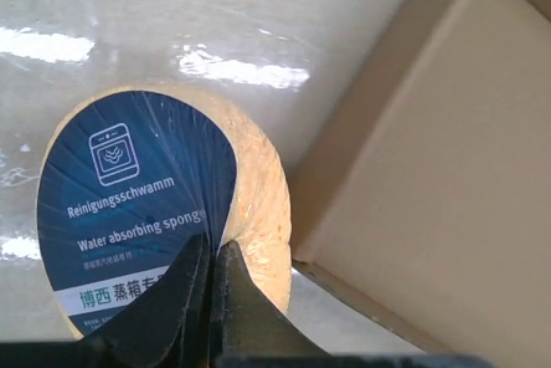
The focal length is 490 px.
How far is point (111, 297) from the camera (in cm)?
14.3
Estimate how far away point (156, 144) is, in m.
0.145
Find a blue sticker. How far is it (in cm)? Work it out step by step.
Location: (138, 178)
Edges: (41, 251), (220, 131)
Span in the image = sqrt((220 - 41)**2 + (251 - 131)**2) = 216 px
True span ~ 6.7 cm
Depth = focal length * true span / span in the image = 490 * 6.7 / 216 = 15.2 cm
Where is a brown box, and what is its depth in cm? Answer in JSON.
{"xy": [461, 190], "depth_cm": 25.8}
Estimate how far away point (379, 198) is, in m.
0.248
